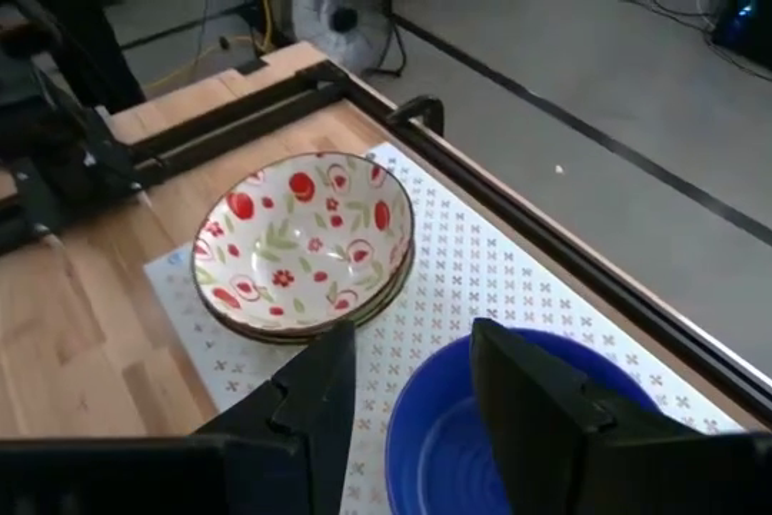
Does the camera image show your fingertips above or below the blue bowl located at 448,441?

above

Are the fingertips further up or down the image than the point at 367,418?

up

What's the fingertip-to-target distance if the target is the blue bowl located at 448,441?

about 0.144 metres

